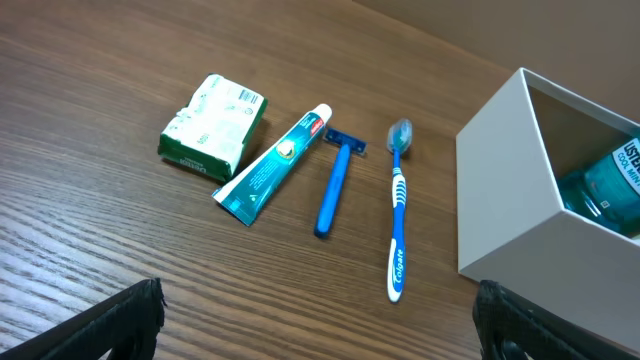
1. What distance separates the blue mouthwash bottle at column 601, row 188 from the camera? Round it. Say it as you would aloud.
Thirty-two centimetres.
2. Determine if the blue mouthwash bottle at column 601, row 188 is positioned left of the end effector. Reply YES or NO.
NO.
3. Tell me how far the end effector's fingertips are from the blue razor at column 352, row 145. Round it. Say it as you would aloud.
Twenty-three centimetres.
